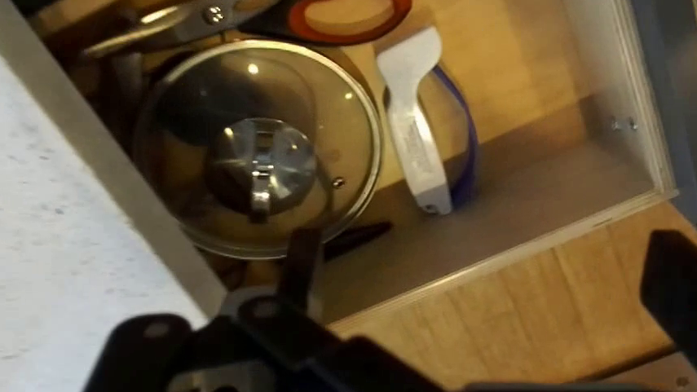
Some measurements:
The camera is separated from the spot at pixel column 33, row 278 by 30.6 cm.
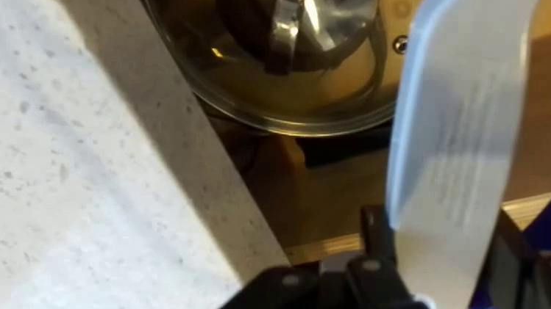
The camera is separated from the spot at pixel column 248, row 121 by 31.4 cm.
